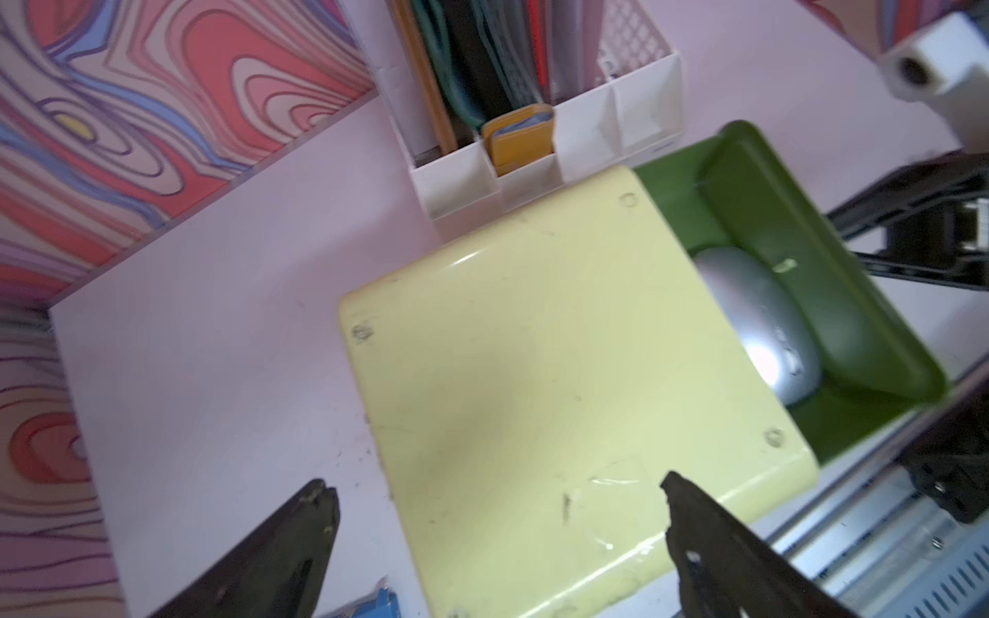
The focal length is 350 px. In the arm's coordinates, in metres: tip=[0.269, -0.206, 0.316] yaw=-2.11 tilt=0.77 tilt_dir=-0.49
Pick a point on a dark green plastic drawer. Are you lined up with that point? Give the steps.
Dark green plastic drawer: pixel (887, 372)
Where the gripper would land if lowered vertically: (504, 464)
Error right in the picture ≈ 0.237 m
Error up in the picture ≈ 0.045 m
Picture right, in the arm's axes = (cos(yaw), sin(yaw)) = (cos(-2.11), sin(-2.11)) = (-0.513, -0.858)
Picture up, in the arm's axes = (-sin(yaw), cos(yaw)) = (0.858, -0.513)
Move = error right × picture right + error up × picture up = 0.237 × (-0.513, -0.858) + 0.045 × (0.858, -0.513) = (-0.083, -0.226) m
Target = tip + move = (0.269, -0.206) + (-0.083, -0.226) = (0.186, -0.432) m
Distance to move = √((-0.083)² + (-0.226)²) = 0.241 m
Lined up (within 0.02 m)? 0.241 ≥ 0.02, so no
